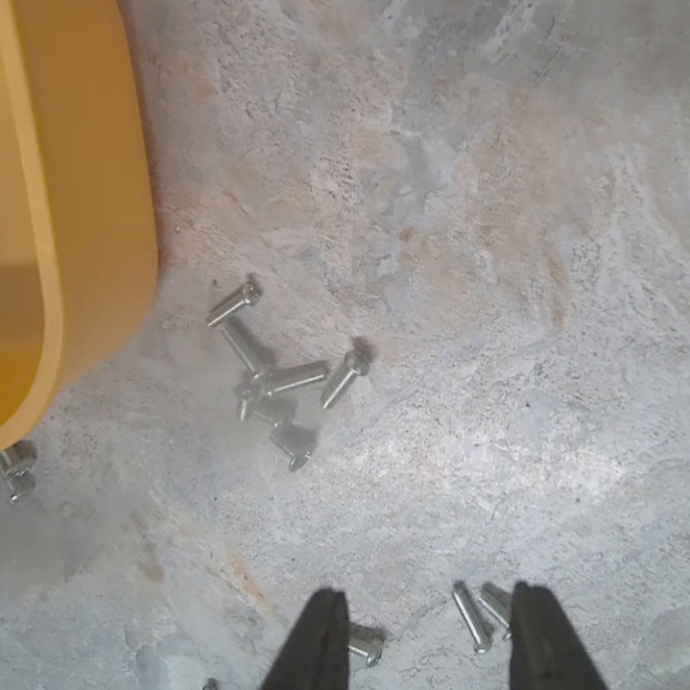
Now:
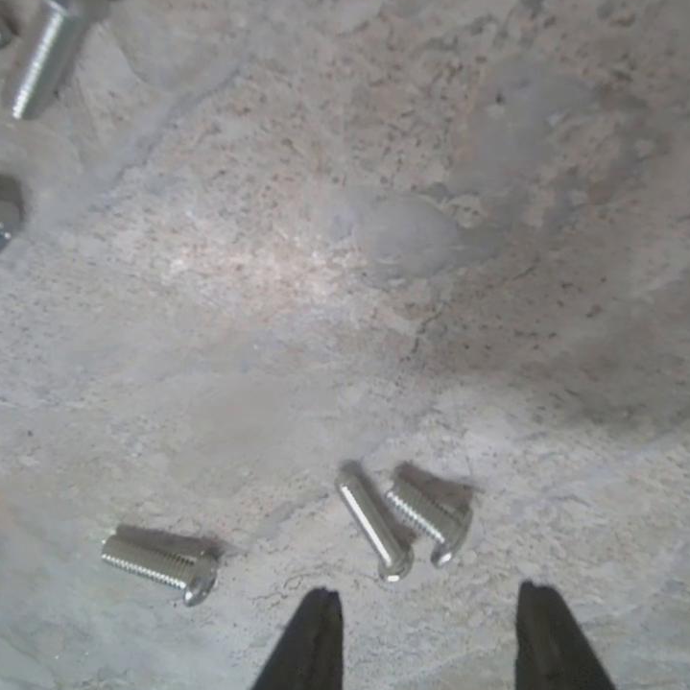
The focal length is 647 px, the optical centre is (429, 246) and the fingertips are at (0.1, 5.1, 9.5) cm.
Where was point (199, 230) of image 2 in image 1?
[393, 457]
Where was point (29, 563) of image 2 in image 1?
[274, 643]
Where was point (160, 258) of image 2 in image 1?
[374, 469]
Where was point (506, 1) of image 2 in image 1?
[527, 368]
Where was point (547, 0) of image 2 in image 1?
[544, 368]
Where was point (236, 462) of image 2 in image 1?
[399, 579]
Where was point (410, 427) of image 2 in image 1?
[490, 561]
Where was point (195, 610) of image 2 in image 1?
[365, 679]
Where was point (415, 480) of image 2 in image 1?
[494, 593]
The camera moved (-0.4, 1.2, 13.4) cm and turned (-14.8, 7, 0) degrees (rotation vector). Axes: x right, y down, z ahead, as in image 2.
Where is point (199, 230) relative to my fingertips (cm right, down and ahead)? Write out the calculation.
Match in image 1: (393, 457)
Lens distortion: small
With the camera's turn undone = (393, 457) rotated by (14.8, -7, 0) degrees = (316, 284)
Parallax in x = 316 - 199 = 117 px
Pixels from centre = 316 - 429 = -113 px
Depth = (focal length × move right - pixels from centre × move ahead) / parallax = (647 × (-0.4) - (-113) × 13.4) / 117 = (-258.8 - (-1514.2)) / 117 = 1255.4 / 117 = 10.7 cm
Right of the camera = (x - centre x) × depth / focal length = (199 - 429) × 10.7 / 647 = -3.8 cm
Down from the camera = (y - centre y) × depth / focal length = (230 - 246) × 10.7 / 647 = -0.3 cm
From the fingertips = (right, down, depth) - fingertips = (-3.8, -0.3, 10.7) - (0.1, 5.1, 9.5) = (-3.9, -5.4, 1.2) cm
If I closed now, would that point be between the fingertips? no
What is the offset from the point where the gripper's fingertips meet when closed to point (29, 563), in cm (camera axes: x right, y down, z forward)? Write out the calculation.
Match in image 1: (274, 643)
Lens distortion: small
With the camera's turn undone = (274, 643) rotated by (14.8, -7, 0) degrees = (210, 450)
Parallax in x = 210 - 29 = 181 px
Pixels from centre = 210 - 429 = -219 px
Depth = (focal length × move right - pixels from centre × move ahead) / parallax = (647 × (-0.4) - (-219) × 13.4) / 181 = (-258.8 - (-2934.6)) / 181 = 2675.8 / 181 = 14.8 cm
Right of the camera ≈ -9.2 cm
Down from the camera ≈ 6.7 cm
From the fingertips = (right, down, depth) - fingertips = (-9.2, 6.7, 14.8) - (0.1, 5.1, 9.5) = (-9.3, 1.6, 5.3) cm
If I closed now, would that point be between the fingertips? no
